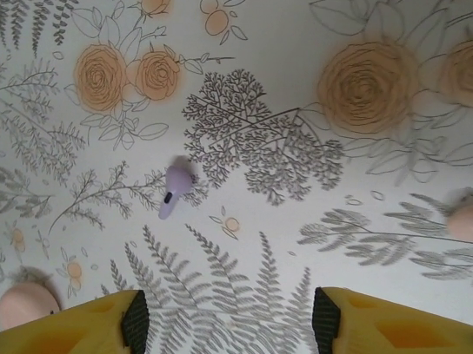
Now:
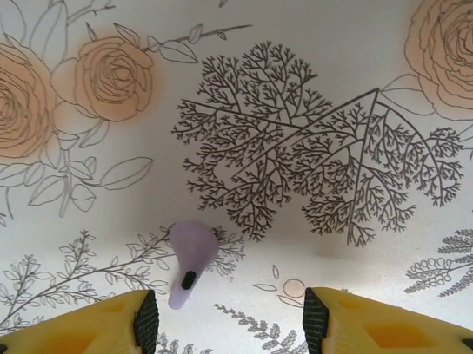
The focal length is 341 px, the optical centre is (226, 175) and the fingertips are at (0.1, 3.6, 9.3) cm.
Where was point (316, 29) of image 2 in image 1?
[269, 66]
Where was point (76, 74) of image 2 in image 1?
[139, 69]
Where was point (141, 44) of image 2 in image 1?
[175, 58]
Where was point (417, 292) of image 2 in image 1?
[305, 245]
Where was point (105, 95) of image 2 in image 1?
[151, 83]
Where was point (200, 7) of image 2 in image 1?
[209, 43]
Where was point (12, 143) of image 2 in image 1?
[98, 101]
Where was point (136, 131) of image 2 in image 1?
[163, 107]
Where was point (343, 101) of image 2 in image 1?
[278, 112]
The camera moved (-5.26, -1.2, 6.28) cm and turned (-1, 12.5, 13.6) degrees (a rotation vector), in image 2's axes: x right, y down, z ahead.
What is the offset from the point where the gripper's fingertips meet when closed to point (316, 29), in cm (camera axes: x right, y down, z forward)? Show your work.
Same point in image 1: (269, 66)
Lens distortion: small
Corrected for the turn = (269, 66) rotated by (1, -12.5, -13.6) degrees = (167, 61)
Parallax in x = 167 - 316 = -149 px
Pixels from centre = 167 - 226 = -59 px
Depth = (focal length * move right - pixels from centre * move ahead) / parallax = (341 * (-5.26) - (-59) * 6.28) / (-149) = (-1793.66 - (-370.52)) / (-149) = -1423.14 / (-149) = 9.6 cm
Right of the camera = (x - centre x) * depth / focal length = (316 - 226) * 9.6 / 341 = 2.5 cm
Down from the camera = (y - centre y) * depth / focal length = (29 - 175) * 9.6 / 341 = -4.1 cm
From the fingertips = (right, down, depth) - fingertips = (2.5, -4.1, 9.6) - (0.1, 3.6, 9.3) = (2.4, -7.7, 0.3) cm
Would the fingertips close on that exact spot? no
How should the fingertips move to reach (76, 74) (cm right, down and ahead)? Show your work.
Same point in image 1: (139, 69)
Lens distortion: small
Corrected for the turn = (139, 69) rotated by (1, -12.5, -13.6) degrees = (27, 87)
Parallax in x = 27 - 76 = -49 px
Pixels from centre = 27 - 226 = -199 px
Depth = (focal length * move right - pixels from centre * move ahead) / parallax = (341 * (-5.26) - (-199) * 6.28) / (-49) = (-1793.66 - (-1249.72)) / (-49) = -543.94 / (-49) = 11.1 cm
Right of the camera = (x - centre x) * depth / focal length = (76 - 226) * 11.1 / 341 = -4.9 cm
Down from the camera = (y - centre y) * depth / focal length = (74 - 175) * 11.1 / 341 = -3.3 cm
From the fingertips = (right, down, depth) - fingertips = (-4.9, -3.3, 11.1) - (0.1, 3.6, 9.3) = (-5.0, -6.9, 1.8) cm
Would the fingertips close on that exact spot? no
